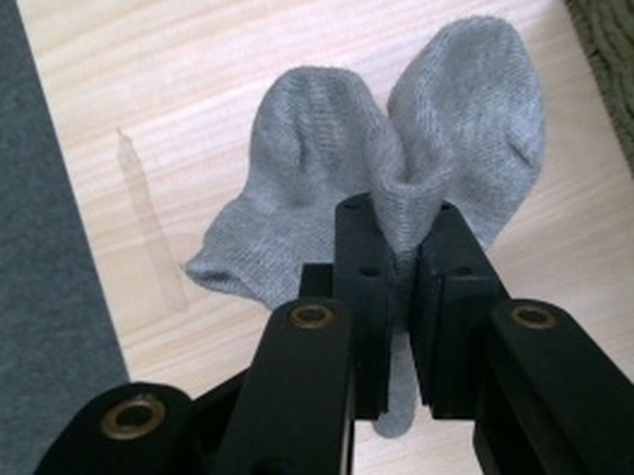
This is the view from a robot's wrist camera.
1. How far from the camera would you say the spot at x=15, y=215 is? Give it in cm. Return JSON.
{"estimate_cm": 95.3}
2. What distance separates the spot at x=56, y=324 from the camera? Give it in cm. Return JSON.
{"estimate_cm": 93.0}
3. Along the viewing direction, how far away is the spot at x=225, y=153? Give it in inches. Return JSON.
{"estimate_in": 9.6}
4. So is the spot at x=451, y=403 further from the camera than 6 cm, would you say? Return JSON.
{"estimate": true}
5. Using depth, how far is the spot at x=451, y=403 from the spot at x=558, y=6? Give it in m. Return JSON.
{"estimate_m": 0.206}
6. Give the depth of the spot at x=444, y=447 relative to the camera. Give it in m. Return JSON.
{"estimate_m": 0.221}
